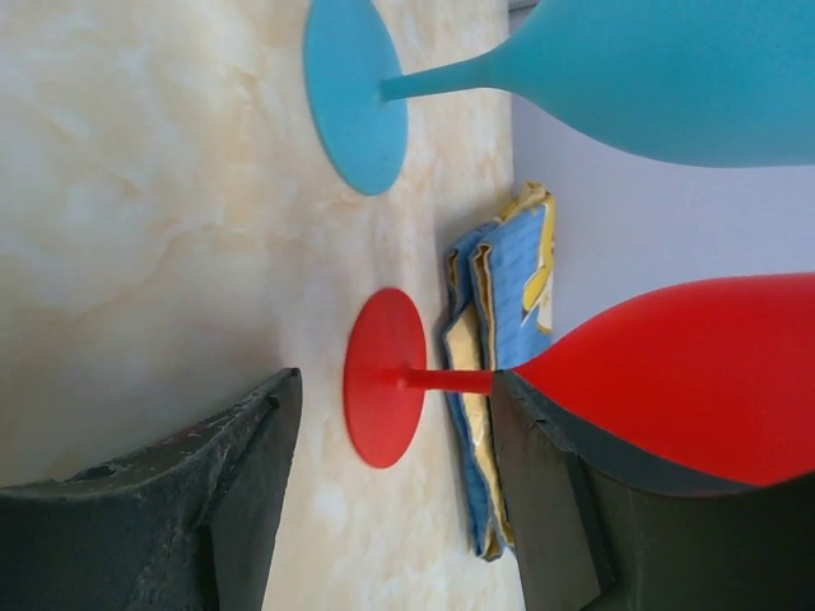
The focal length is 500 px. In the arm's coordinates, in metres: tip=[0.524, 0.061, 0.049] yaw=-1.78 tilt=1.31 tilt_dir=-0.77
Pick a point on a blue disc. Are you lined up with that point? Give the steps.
Blue disc: at (349, 54)
Going straight down, the gripper lands at: (313, 374)
Offset right in the picture ≈ 0.007 m
Offset up in the picture ≈ 0.112 m
Picture right, in the arm's axes = (cos(yaw), sin(yaw)) = (cos(-1.78), sin(-1.78)) = (-0.208, -0.978)
Picture up, in the arm's axes = (-sin(yaw), cos(yaw)) = (0.978, -0.208)
Move = offset right × picture right + offset up × picture up = 0.007 × (-0.208, -0.978) + 0.112 × (0.978, -0.208) = (0.108, -0.030) m
New position = tip + move = (0.524, 0.061) + (0.108, -0.030) = (0.632, 0.031) m
Length of the move = √(0.108² + (-0.030)²) = 0.112 m
Lined up (within 0.02 m)? 0.112 ≥ 0.02, so no
